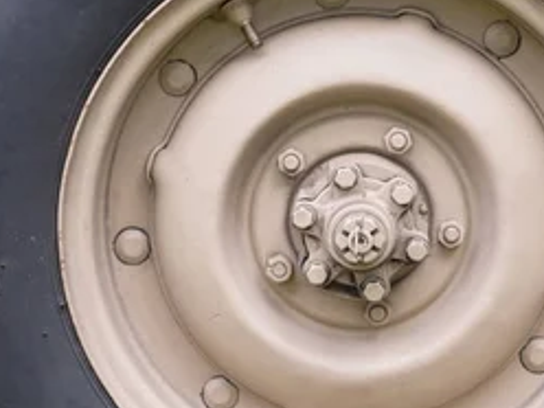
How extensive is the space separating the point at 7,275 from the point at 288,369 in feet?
1.39

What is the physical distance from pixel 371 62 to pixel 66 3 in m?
0.44

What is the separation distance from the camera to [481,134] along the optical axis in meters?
2.72

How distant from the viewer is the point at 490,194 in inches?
107

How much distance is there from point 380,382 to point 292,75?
18.3 inches

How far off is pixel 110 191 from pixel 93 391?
11.6 inches

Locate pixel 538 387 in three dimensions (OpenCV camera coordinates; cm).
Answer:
(39, 27, 274)

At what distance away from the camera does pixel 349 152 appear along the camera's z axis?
2.76 meters

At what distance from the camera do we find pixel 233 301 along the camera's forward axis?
273 centimetres

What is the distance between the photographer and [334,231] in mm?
2666

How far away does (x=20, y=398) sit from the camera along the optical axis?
269 centimetres

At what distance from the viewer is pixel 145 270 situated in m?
2.78

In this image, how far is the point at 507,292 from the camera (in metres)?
2.71

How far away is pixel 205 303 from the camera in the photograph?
8.97ft

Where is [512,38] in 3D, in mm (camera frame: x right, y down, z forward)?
(352, -243, 2733)

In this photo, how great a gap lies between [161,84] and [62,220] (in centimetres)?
25

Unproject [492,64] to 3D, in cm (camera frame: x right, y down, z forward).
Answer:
(32, -20, 274)

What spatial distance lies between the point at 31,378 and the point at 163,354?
0.66 feet
